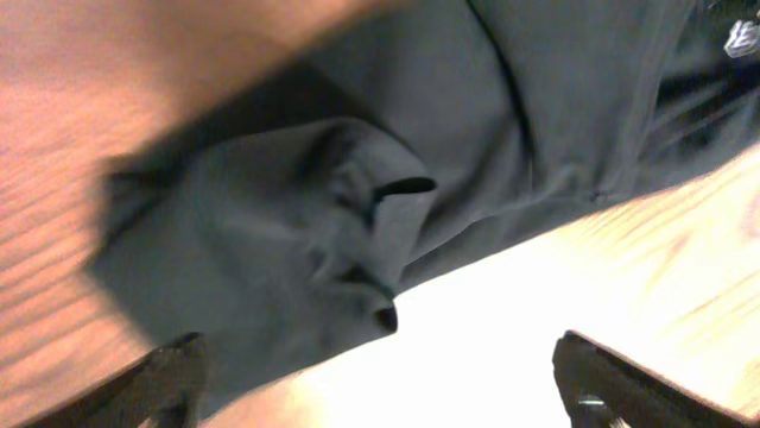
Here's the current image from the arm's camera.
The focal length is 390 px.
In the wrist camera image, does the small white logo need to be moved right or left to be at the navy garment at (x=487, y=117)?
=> left
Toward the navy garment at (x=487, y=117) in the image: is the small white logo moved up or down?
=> down
